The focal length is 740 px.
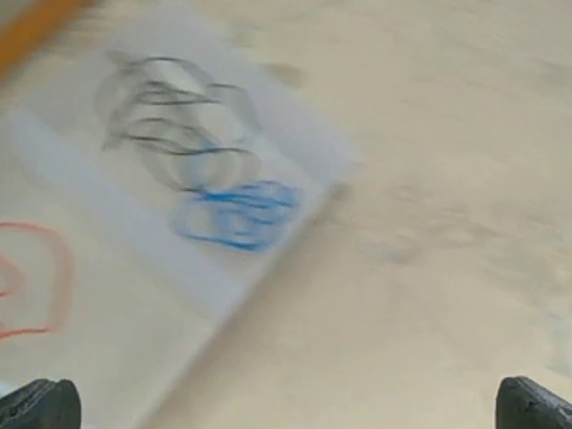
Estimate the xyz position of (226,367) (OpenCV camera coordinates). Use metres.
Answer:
(-0.037, 0.097, 0.465)

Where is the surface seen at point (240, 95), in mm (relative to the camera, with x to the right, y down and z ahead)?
(-32, -83, 536)

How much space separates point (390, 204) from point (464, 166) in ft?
0.305

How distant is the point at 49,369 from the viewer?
0.423 m

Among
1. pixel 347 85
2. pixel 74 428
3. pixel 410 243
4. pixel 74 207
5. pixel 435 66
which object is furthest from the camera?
pixel 435 66

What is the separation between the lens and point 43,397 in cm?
13.0

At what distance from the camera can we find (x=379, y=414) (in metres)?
0.489

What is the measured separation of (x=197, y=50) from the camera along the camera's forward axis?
0.523 m

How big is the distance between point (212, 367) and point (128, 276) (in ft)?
0.255

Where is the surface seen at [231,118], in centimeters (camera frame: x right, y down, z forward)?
(-3.9, -7.0, 55.2)

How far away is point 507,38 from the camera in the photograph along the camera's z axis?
739mm

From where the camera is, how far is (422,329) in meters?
0.534

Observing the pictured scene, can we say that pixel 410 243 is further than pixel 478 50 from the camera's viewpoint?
No

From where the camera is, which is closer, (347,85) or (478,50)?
(347,85)

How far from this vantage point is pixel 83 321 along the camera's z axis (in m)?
0.444

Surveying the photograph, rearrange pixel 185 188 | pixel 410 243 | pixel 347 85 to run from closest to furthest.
pixel 185 188 < pixel 410 243 < pixel 347 85

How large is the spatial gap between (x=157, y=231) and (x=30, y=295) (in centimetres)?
9.0

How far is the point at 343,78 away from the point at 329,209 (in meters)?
0.131

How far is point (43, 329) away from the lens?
43.2cm

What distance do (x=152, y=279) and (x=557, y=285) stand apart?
338 millimetres

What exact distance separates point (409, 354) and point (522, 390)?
0.399 metres

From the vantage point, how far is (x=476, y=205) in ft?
2.013

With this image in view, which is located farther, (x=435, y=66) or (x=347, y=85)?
(x=435, y=66)
